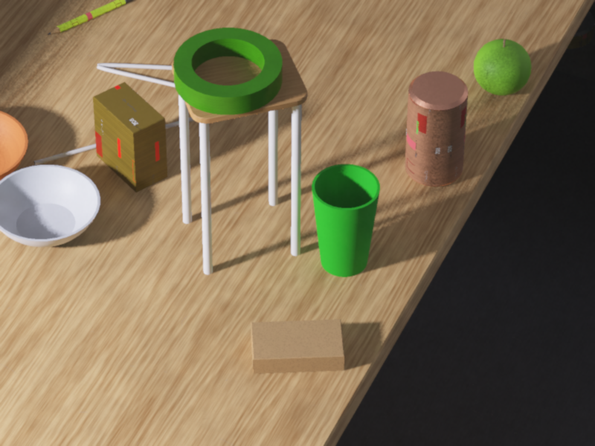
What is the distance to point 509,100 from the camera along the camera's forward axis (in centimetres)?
301.5

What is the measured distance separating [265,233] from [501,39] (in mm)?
390

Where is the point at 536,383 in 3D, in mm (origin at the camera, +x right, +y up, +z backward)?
(348, -233, -3736)

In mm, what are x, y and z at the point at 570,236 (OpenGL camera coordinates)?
(422, -21, -3960)

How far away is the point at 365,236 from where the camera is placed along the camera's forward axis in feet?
9.057

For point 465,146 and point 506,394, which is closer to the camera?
point 465,146

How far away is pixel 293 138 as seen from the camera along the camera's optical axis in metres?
2.706

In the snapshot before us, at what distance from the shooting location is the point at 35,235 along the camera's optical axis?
2.839 m

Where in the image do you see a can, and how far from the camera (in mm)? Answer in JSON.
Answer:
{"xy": [436, 128], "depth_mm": 2841}

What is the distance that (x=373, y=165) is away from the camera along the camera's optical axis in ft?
9.619

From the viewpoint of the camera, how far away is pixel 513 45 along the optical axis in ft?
9.820

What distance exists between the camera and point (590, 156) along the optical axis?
4.095 metres

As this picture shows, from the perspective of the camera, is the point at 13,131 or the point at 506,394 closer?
the point at 13,131

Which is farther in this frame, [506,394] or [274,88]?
[506,394]

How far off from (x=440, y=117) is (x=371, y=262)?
0.178m

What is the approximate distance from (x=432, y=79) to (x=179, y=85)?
33.8 centimetres

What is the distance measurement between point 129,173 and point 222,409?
0.357m

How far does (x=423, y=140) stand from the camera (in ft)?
9.375
